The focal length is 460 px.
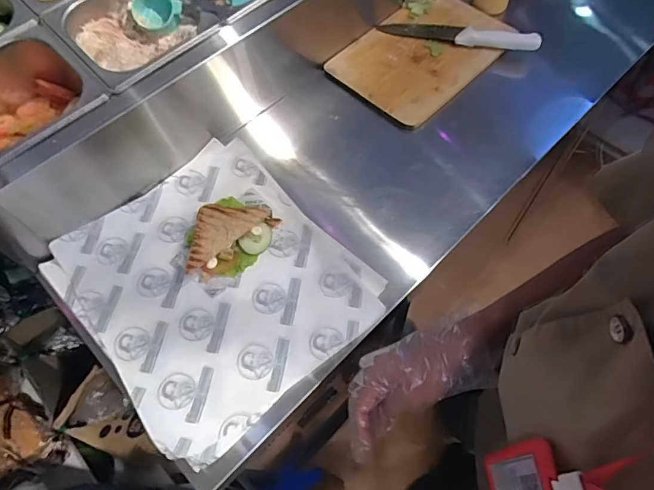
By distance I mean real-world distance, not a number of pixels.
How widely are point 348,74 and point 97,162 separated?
415mm

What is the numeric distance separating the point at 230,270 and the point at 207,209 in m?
0.09

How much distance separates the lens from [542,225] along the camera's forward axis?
1539mm

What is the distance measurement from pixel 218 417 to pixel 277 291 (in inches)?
6.45

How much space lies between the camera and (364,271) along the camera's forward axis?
1.964 ft

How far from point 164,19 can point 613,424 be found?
68.5cm

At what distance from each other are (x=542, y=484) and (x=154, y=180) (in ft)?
2.03

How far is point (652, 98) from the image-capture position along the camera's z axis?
59.53 inches

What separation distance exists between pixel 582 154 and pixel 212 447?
1.70 metres

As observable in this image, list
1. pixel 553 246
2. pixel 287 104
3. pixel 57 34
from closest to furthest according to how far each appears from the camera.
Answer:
pixel 57 34
pixel 287 104
pixel 553 246

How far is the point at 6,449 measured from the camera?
781 mm

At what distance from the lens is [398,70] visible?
761 mm

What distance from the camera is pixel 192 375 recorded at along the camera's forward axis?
55.5cm

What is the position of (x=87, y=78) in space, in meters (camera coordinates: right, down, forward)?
(-0.296, -0.206, 0.584)

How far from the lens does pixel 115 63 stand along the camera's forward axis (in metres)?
0.62

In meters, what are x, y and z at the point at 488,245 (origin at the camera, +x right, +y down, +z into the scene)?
(0.537, 0.002, 1.496)

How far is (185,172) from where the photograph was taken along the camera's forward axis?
69.6 centimetres

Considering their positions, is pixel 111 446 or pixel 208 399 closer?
pixel 208 399

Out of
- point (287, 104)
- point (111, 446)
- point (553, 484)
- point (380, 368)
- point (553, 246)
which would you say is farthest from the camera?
point (553, 246)

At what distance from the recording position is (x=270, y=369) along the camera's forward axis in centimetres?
55.3

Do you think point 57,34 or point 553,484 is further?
point 57,34

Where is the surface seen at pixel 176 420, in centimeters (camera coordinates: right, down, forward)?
(-16.8, 19.8, 52.5)

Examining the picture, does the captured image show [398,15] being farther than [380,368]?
Yes
